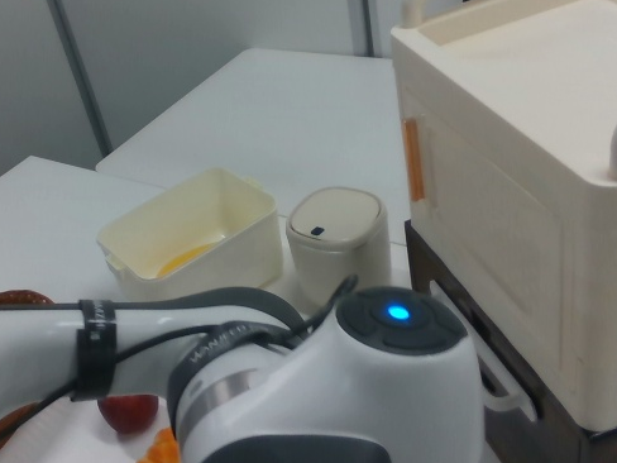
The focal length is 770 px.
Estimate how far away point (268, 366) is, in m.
0.45
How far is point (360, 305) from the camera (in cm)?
42.8
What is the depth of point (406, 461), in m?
0.41
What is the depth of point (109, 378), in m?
0.50
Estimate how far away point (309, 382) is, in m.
0.41
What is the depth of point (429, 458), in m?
0.41
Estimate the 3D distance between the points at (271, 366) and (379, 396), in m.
0.07
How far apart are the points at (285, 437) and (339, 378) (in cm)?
4.1
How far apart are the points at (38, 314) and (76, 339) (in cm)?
2.9
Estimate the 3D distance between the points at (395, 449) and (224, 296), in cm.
15.6
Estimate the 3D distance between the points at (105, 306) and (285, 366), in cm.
13.9
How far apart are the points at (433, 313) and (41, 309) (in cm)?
24.3
